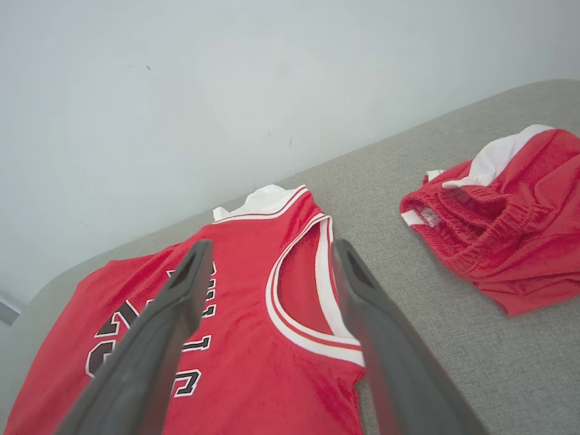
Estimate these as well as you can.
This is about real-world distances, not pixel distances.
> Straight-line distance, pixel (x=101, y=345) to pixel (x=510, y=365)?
Around 14.6 in
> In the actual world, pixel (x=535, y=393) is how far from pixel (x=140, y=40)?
Around 26.3 in
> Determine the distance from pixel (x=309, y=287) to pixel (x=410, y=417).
Around 8.7 in
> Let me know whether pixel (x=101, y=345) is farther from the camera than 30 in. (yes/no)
No
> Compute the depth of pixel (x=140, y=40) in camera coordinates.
Around 19.8 in
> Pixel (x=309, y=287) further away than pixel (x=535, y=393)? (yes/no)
Yes
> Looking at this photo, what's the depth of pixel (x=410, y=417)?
Around 2.3 in
